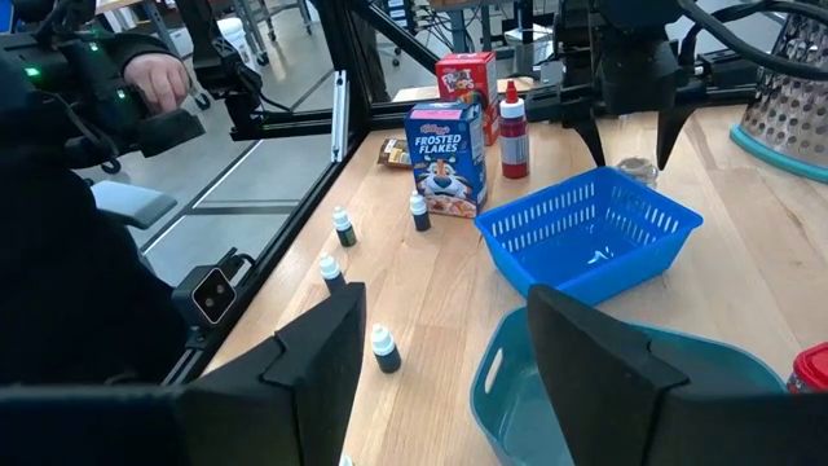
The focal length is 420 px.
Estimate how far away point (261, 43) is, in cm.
432.0
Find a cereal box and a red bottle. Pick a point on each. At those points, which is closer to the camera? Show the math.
Cereal box: pixel (444, 123), depth ≈ 42.5 cm
Red bottle: pixel (512, 109), depth ≈ 47.8 cm
Comparison: 42.5 < 47.8
Closer: cereal box
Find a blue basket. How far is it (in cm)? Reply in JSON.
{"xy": [588, 237], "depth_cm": 42.1}
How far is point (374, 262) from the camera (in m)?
0.46
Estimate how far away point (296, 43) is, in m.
4.59
